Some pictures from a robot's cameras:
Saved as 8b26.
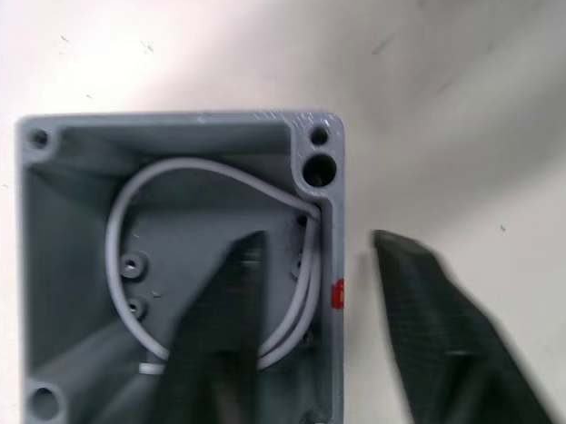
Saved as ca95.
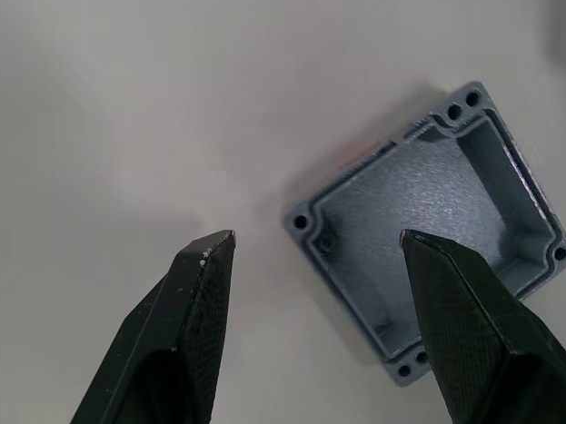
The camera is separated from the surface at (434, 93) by 5 inches.
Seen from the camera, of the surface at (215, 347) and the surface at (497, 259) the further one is the surface at (497, 259).
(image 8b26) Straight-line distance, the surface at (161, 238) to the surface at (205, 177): 1 inch.
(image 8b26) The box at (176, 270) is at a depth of 4 inches.
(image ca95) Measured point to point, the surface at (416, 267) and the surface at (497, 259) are 2 inches apart.
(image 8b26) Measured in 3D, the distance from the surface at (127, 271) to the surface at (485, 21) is 5 inches.
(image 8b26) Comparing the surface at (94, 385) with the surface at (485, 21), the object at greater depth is the surface at (485, 21).
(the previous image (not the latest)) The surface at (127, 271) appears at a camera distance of 4 inches.
